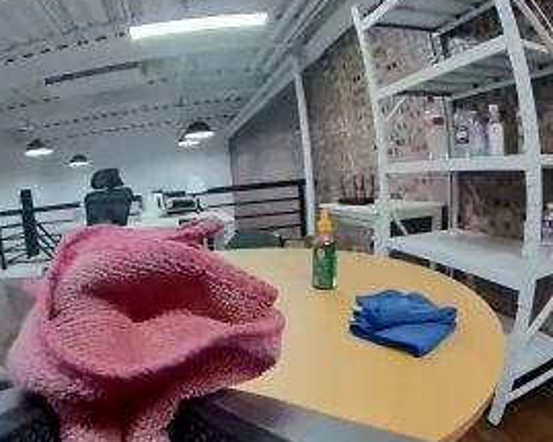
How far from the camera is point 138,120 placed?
495.1 centimetres

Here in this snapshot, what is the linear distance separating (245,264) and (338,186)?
9.490ft

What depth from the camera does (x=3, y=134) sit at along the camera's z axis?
4.386 m

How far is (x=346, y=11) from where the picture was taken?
9.669ft

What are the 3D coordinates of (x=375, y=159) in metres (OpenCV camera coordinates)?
(0.921, -0.551, 3.076)

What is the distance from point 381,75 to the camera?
2.768 metres

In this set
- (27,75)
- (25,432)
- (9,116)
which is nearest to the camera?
(25,432)

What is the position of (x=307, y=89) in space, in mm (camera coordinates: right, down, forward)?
(466, -1642, 4060)

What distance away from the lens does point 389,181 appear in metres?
2.932

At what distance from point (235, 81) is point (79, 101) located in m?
2.757

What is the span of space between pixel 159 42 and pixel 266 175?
3.086m

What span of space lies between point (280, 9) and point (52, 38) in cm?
271.7

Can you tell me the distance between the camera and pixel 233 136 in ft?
18.427

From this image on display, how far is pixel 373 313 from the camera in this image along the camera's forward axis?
55.1 centimetres

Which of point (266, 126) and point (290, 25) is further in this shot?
point (266, 126)

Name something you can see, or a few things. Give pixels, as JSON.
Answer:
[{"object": "pink cloth", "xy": [130, 362]}]

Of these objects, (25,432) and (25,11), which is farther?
(25,11)

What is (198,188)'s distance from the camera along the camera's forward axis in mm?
3072
